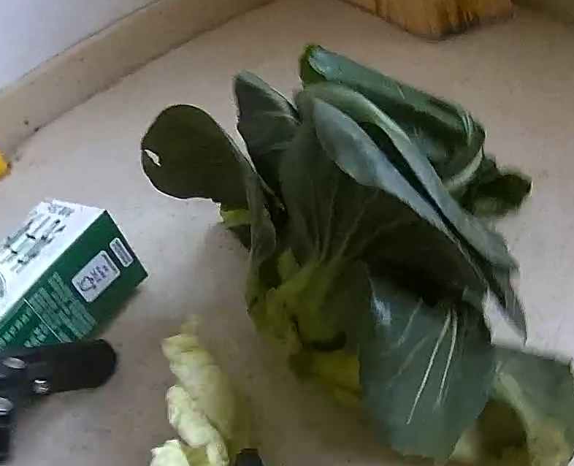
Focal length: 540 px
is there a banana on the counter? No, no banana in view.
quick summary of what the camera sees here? A leafy dark green vegetable sits on a beige surface with pale yellowish leafy pieces, a green and white carton and a black object at the left edge.
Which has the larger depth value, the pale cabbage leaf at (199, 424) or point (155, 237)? Point (155, 237)
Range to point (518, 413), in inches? About 5.7 inches
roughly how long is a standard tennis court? A tennis court is about 23.8 m long.
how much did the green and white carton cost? Can't tell the carton's price from the photo.
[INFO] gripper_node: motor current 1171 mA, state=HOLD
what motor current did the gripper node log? It logged 1171 mA.
